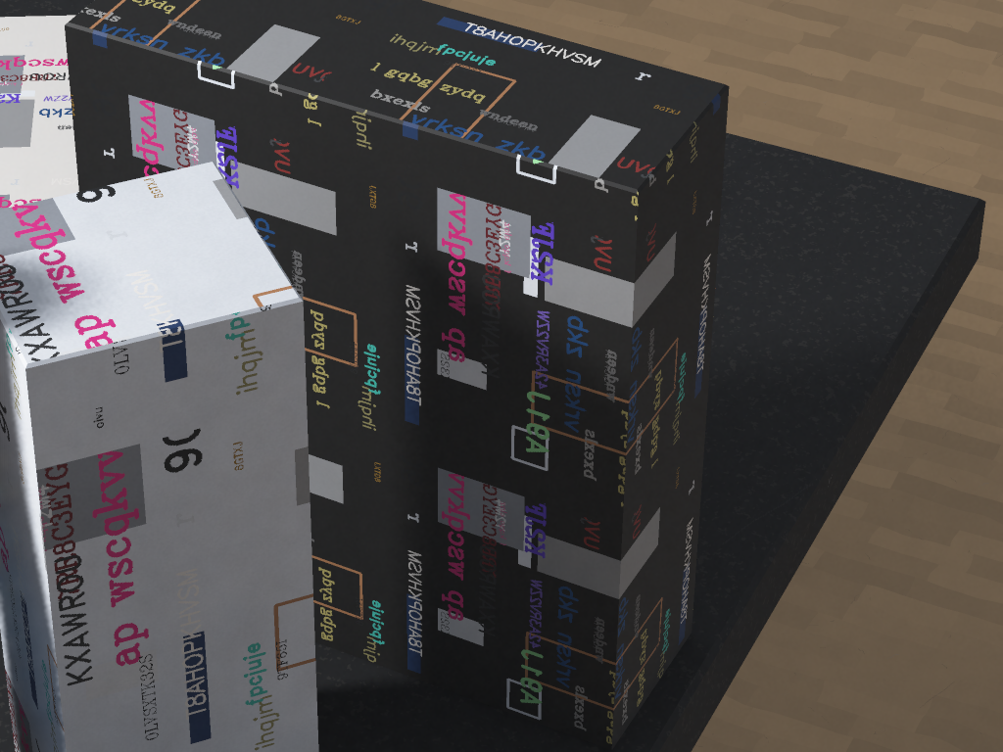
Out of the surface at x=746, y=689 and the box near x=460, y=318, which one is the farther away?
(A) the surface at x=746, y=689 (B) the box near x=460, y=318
(A)
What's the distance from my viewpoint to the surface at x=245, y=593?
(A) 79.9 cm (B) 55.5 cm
(A)
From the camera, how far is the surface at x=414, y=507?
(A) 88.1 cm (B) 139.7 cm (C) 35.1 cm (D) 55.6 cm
(A)
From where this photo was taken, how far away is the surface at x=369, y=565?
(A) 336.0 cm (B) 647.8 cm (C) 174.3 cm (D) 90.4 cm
(D)
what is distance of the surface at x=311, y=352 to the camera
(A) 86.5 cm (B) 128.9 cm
(A)
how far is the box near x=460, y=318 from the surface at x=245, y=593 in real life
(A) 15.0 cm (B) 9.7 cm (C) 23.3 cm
(B)
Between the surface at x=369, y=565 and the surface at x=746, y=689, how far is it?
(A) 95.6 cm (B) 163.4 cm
(A)
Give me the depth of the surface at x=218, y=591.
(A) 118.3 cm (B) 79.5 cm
(B)
